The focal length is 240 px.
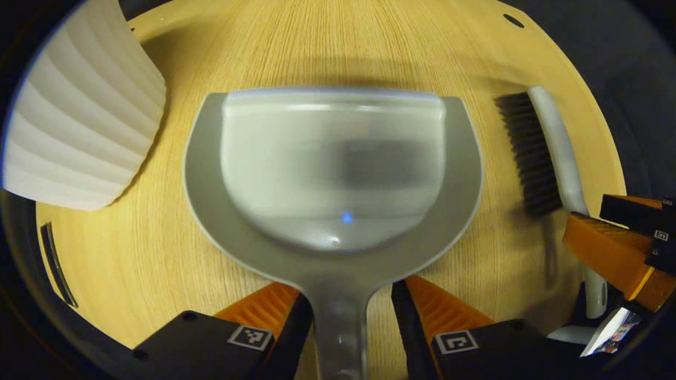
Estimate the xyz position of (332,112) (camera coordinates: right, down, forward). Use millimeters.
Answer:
(-5, -63, 161)

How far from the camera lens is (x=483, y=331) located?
0.221 ft

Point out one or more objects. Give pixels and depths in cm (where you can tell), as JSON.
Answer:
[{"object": "ribbed white bin", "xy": [79, 126]}, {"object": "dustpan", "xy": [333, 169], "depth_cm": 16.0}]

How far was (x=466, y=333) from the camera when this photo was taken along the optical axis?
0.227ft

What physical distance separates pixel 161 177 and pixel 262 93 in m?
0.13

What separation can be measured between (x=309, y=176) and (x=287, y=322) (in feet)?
0.34

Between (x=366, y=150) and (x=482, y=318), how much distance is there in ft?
0.46

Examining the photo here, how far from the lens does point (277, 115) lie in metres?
0.16

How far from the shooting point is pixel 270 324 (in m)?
0.09

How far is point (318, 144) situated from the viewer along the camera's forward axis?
0.529ft

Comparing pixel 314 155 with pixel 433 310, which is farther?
pixel 314 155

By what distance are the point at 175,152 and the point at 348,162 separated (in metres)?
0.16

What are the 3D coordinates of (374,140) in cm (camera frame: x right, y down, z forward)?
(2.5, -4.0, 16.2)

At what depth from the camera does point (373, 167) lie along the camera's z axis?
0.16 metres

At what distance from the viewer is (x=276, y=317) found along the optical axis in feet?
0.31

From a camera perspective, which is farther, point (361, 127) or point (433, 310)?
point (361, 127)

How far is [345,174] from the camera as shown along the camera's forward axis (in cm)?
16.0
